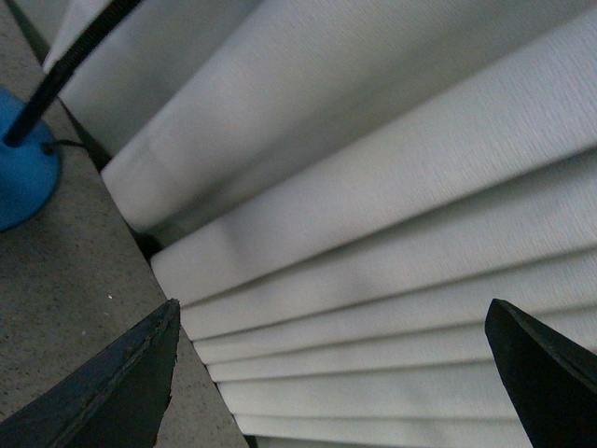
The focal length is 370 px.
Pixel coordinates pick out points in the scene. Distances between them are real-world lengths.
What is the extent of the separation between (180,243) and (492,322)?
297 millimetres

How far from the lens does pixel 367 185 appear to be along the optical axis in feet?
0.666

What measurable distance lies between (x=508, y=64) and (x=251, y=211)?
179 millimetres

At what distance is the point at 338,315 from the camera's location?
25.3 cm

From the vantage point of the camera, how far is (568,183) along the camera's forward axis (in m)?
0.154

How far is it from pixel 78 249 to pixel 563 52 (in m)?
0.365

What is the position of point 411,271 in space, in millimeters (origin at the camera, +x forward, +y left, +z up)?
(206, -63, -24)

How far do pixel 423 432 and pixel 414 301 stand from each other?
98 mm

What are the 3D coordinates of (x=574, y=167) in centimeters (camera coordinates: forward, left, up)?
(15.2, -11.4, 2.5)

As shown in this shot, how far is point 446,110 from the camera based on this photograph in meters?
0.176

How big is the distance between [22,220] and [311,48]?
0.268 metres

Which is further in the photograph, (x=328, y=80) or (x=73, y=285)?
(x=73, y=285)

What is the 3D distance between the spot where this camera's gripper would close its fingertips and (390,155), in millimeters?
119

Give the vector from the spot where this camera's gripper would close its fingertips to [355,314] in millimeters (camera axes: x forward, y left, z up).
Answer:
(144, -29, -34)

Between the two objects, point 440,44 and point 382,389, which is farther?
point 382,389

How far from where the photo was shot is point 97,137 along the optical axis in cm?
37.7

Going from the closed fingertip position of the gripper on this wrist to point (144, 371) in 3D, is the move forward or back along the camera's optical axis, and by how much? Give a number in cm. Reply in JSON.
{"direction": "back", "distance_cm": 2.2}

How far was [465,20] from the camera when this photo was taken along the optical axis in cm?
17.7

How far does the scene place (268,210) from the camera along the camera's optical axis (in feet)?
0.848

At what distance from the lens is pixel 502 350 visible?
0.314ft

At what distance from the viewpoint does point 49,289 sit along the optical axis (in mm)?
303

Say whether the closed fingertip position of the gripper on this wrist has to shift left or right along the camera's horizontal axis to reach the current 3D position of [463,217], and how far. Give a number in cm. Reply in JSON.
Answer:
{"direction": "right", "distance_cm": 7.4}

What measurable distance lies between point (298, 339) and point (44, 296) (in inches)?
8.25

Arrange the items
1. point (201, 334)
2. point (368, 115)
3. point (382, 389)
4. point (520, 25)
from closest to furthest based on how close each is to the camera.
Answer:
point (520, 25), point (368, 115), point (382, 389), point (201, 334)

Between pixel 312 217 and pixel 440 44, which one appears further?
pixel 312 217

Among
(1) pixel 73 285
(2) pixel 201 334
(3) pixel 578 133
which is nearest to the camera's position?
(3) pixel 578 133

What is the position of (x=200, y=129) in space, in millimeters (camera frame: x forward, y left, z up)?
(261, 70, 70)
